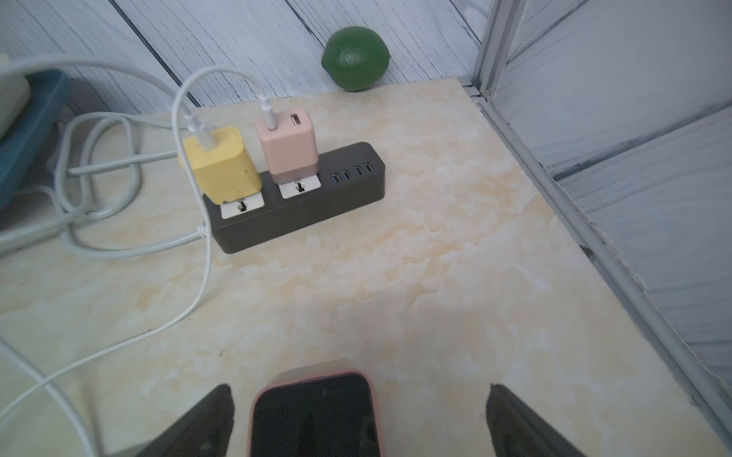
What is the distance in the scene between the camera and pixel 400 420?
0.150m

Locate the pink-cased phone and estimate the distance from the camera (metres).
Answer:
(313, 416), 0.145 metres

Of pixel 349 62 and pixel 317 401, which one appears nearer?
pixel 317 401

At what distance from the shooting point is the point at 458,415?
0.495 ft

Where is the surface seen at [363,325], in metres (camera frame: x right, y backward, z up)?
(0.001, -0.181, -0.056)

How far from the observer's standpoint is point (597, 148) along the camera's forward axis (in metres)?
0.254

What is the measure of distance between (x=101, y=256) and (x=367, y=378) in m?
0.240

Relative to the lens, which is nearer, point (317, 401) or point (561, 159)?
point (317, 401)

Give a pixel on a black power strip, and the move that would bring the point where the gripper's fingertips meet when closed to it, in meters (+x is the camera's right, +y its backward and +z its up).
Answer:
(317, 198), offset (-0.037, -0.114, 0.083)

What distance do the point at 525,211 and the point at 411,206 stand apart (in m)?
0.105

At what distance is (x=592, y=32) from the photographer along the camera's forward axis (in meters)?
0.254

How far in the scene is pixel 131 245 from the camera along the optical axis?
22.4 cm

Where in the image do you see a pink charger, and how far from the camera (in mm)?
(287,148), 186 mm

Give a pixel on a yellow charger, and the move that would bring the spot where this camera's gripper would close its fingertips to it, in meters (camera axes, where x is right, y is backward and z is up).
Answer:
[220,165], offset (-0.093, -0.072, 0.096)

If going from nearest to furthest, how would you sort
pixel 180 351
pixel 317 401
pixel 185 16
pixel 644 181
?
pixel 317 401, pixel 180 351, pixel 644 181, pixel 185 16

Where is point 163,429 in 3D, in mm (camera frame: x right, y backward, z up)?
(-117, -151, -104)

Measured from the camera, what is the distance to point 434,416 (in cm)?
15.1

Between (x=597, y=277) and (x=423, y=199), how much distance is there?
0.146m

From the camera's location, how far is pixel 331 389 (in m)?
0.152

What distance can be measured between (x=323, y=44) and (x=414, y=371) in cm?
35.6

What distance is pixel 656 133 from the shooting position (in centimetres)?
21.4
